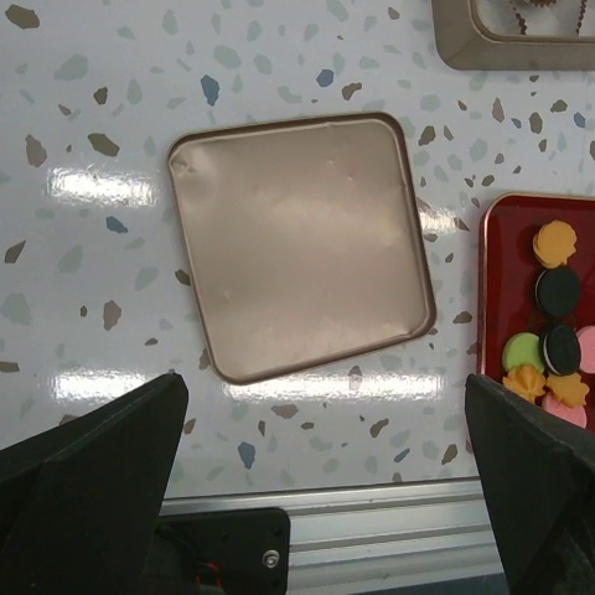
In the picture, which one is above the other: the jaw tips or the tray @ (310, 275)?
the tray @ (310, 275)

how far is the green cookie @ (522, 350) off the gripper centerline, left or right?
right: 16.2 cm

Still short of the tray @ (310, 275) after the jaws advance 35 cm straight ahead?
nope

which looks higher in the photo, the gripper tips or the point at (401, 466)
the gripper tips

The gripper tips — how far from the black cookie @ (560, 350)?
~34.1 cm

